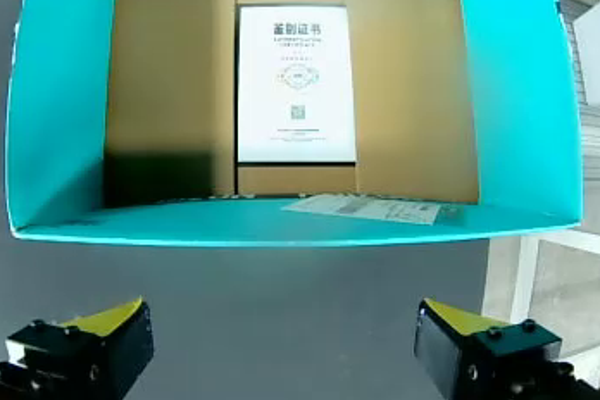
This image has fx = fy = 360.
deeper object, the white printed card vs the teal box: the white printed card
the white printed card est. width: 11.2 centimeters
